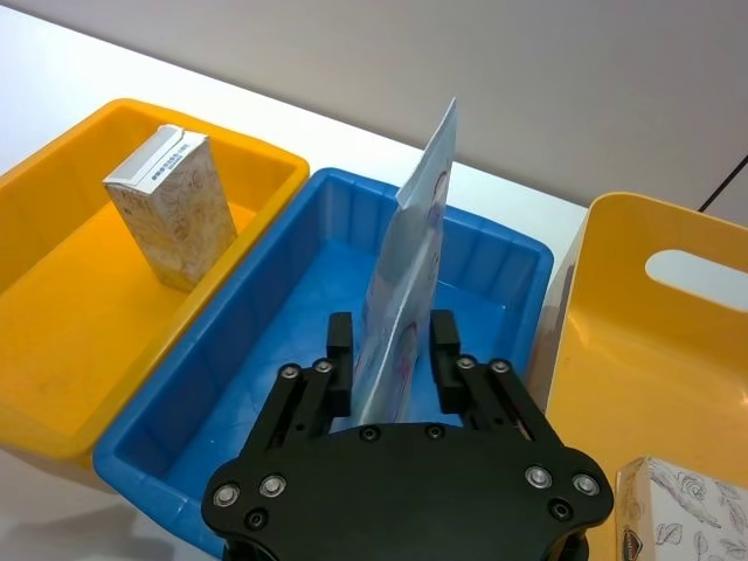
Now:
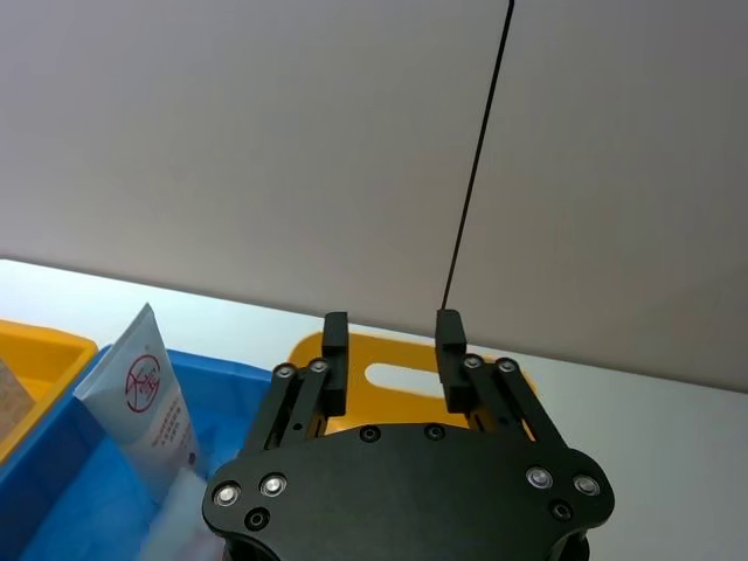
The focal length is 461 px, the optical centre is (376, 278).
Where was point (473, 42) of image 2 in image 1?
out of view
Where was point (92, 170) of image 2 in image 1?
out of view
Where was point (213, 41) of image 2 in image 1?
out of view
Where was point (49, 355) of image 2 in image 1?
[260, 174]
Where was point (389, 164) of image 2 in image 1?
out of view
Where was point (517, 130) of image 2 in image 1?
out of view
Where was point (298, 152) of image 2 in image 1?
out of view
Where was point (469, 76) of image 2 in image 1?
out of view
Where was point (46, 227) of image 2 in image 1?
[238, 32]
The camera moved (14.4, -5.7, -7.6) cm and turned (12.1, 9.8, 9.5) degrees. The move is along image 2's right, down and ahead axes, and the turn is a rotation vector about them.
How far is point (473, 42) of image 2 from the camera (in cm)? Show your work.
Same point in image 1: out of view, so can't triangulate
Depth ≈ 34.7 cm
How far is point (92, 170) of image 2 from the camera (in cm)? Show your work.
Same point in image 1: out of view, so can't triangulate
Depth ≈ 47.8 cm
